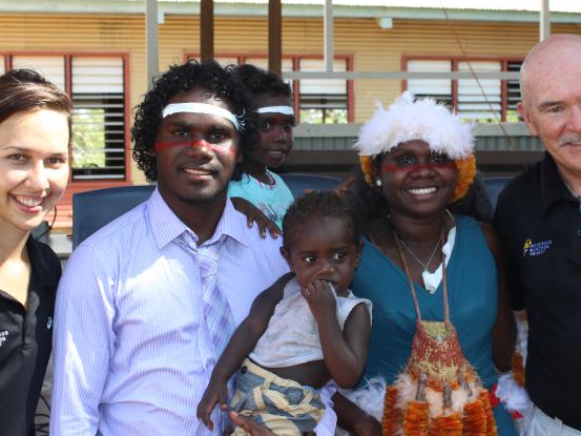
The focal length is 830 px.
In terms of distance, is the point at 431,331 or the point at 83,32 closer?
the point at 431,331

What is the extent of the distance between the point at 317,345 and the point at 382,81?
34.2 feet

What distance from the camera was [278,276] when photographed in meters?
3.11

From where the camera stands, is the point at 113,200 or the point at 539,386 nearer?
the point at 539,386

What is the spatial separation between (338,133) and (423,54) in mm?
5355

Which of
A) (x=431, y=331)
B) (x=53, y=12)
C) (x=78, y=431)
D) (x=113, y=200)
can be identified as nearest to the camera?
(x=78, y=431)

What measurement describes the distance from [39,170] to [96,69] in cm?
1041

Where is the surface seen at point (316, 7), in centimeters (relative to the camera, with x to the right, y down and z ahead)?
(37, -293, 1166)

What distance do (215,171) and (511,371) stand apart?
1482 millimetres

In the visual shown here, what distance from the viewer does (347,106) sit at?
13203mm

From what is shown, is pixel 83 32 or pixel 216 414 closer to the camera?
pixel 216 414

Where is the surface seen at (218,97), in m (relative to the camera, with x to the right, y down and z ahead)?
(-0.25, -0.42, 2.88)

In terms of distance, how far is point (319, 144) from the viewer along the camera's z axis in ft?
27.3

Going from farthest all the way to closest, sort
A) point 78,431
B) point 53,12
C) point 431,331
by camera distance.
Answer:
point 53,12, point 431,331, point 78,431

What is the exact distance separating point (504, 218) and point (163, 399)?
150 centimetres

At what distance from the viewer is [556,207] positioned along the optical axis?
302 cm

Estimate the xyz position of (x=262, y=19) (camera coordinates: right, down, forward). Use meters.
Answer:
(-0.42, -2.96, 12.49)

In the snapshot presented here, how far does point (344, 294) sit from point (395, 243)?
38 cm

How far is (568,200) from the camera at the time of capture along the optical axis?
9.76 feet

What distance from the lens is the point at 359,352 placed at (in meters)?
2.82

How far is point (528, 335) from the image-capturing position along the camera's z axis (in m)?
3.16

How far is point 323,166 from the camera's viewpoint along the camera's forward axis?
7730 millimetres

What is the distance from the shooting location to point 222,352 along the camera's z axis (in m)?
2.82
